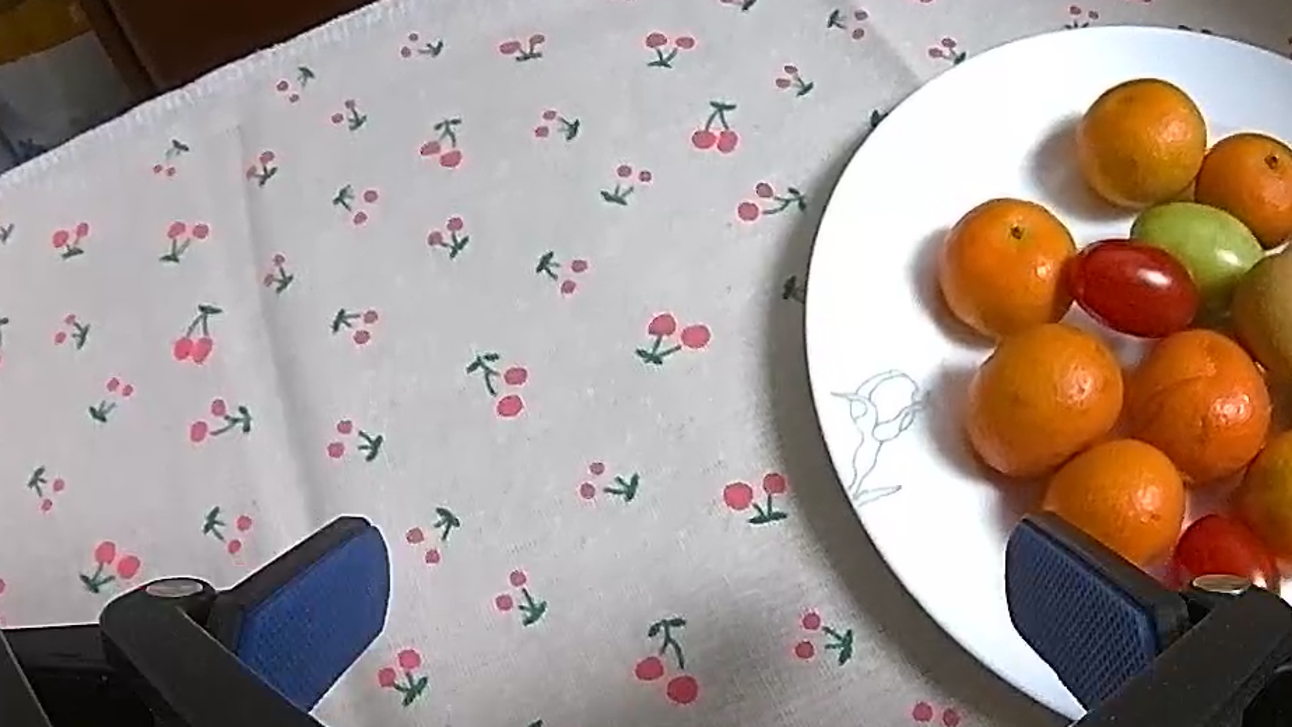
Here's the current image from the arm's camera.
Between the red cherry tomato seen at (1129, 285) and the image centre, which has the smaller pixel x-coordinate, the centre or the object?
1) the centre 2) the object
1)

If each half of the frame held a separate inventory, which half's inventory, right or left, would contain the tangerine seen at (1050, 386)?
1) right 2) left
1)

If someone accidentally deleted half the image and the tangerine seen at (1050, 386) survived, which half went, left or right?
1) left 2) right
1)

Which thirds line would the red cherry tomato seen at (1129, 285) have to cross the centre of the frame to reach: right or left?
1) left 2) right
1)

